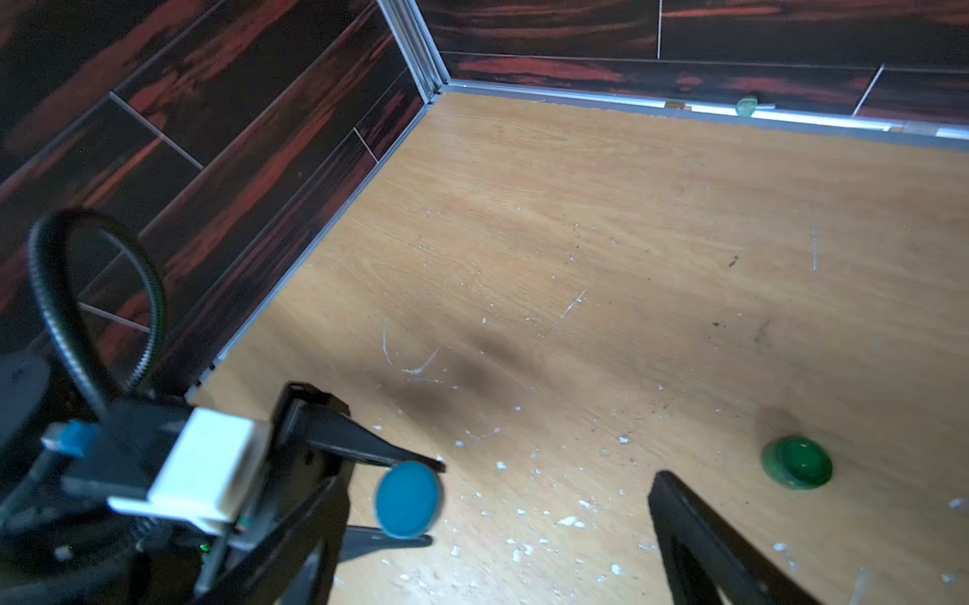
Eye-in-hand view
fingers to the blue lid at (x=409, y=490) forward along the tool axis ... 48 mm
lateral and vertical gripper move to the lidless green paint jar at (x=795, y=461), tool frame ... 216 mm right / 116 mm down
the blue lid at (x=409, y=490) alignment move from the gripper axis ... 42 mm left / 67 mm down
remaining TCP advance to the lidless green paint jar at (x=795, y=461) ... 107 mm
